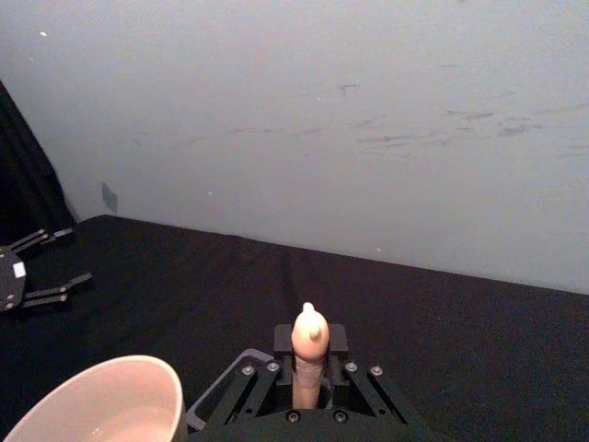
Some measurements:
Estimate the real-world distance between the spot at pixel (100,15) and the handle near (308,362). Answer in cm. Just the number. -> 60.3
distance from camera to the handle near (308,362) (cm)? Just the number. -> 14.8
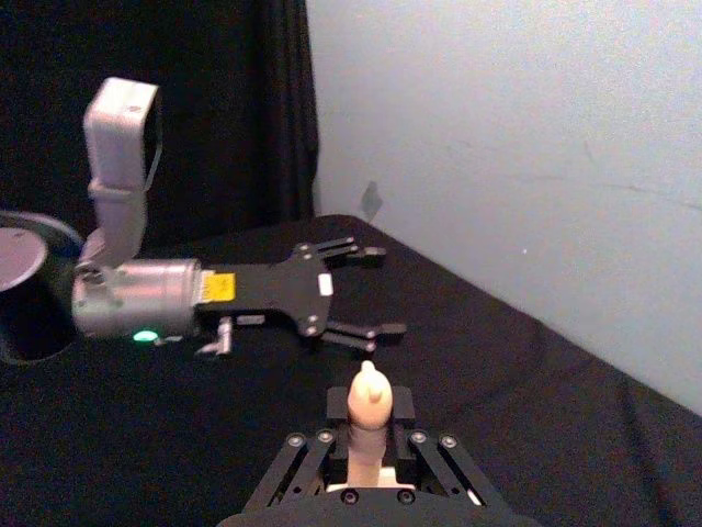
Estimate the real-world distance between the spot at pixel (179,462) and the spoon near (368,401). Answer in cm. Just the number. -> 27.0
distance from camera to the spoon near (368,401) (cm)? Just the number. -> 14.3
